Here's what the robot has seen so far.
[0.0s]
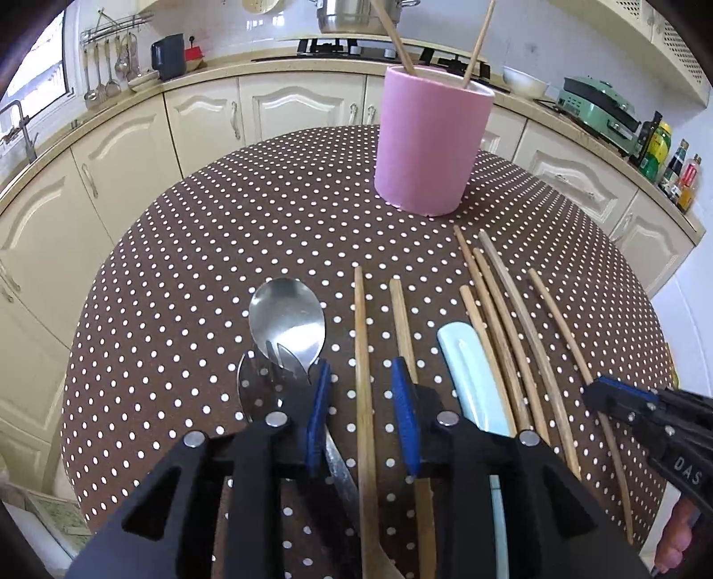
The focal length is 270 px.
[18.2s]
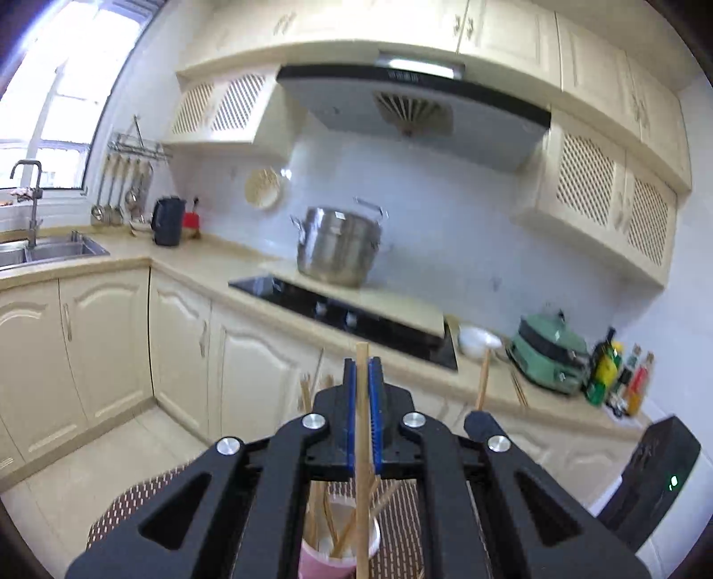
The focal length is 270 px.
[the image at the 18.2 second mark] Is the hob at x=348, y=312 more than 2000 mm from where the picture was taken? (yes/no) No
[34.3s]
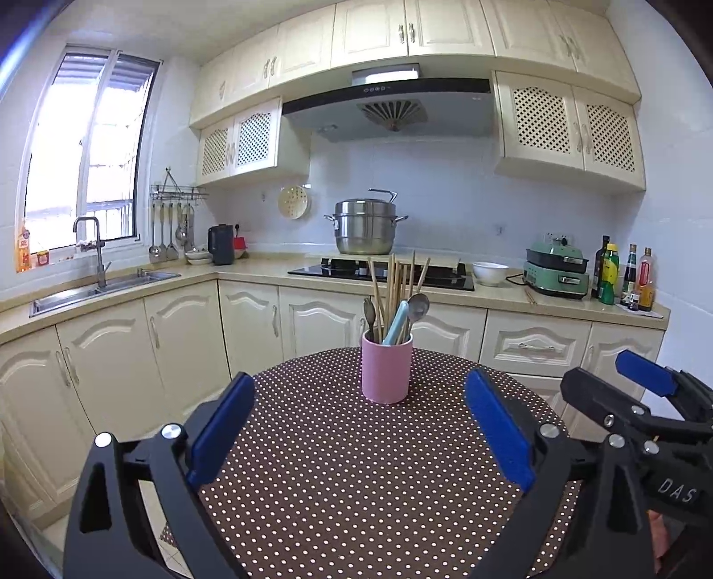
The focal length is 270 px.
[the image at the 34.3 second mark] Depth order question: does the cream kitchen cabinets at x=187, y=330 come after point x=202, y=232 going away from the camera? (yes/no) No
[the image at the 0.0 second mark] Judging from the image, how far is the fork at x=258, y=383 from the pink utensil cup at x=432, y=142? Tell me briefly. Just about 182 mm.
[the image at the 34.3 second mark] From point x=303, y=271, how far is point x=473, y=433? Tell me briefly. Roughly 1017 mm in a straight line.
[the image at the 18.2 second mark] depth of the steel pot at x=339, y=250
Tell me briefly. It's about 895 mm away.
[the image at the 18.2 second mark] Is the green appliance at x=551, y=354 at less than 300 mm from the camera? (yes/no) No
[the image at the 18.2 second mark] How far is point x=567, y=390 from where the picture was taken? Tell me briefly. Depth: 661 mm.
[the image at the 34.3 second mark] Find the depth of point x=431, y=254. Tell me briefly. Around 1411 mm.
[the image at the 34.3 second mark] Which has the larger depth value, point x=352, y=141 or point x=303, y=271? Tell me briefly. Point x=352, y=141 is farther.
